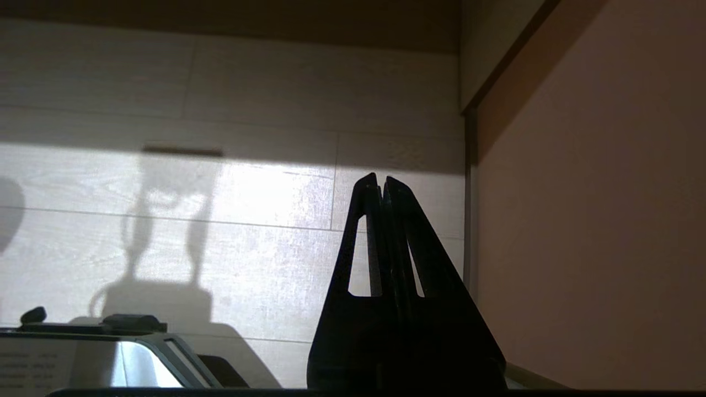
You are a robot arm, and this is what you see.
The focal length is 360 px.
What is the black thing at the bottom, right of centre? The gripper's fingers
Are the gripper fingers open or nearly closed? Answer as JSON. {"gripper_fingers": "nearly closed"}
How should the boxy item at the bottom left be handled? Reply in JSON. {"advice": "Approach slowly and grip it gently, avoiding knocks to its shiny surface and the parts sticking up from it."}
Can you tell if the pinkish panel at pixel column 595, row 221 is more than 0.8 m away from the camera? No.
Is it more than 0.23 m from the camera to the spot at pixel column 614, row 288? Yes.
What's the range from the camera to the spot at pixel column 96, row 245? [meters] 0.629
